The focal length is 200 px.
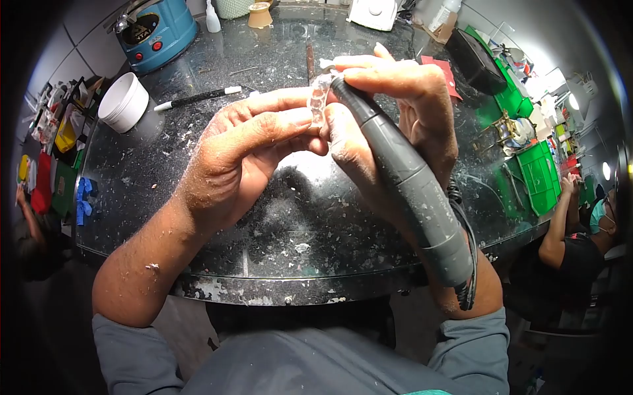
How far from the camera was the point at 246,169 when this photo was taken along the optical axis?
162 mm

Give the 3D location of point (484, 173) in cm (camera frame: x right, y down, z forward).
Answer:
(30.6, -4.1, 27.6)

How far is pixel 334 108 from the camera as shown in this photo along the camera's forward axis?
0.11 m

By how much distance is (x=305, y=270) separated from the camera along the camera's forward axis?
21.3 centimetres

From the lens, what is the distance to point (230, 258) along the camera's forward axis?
0.20m

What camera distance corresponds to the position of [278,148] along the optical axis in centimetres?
18.5

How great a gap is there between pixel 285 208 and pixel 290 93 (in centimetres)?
13.0

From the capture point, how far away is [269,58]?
27.0 cm

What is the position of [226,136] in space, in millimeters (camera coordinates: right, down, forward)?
(-52, -34, 105)

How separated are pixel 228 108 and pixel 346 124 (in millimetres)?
90

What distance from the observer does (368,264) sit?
22.4cm

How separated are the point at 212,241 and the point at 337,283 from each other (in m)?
0.15

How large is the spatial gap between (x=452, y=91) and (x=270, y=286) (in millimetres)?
456

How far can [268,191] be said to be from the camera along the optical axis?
0.739 feet

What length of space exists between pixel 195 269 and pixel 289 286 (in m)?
0.11

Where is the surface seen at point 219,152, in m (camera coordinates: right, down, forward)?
(-0.055, -0.025, 0.103)

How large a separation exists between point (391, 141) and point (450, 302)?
218 mm

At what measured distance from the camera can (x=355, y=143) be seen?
101 mm
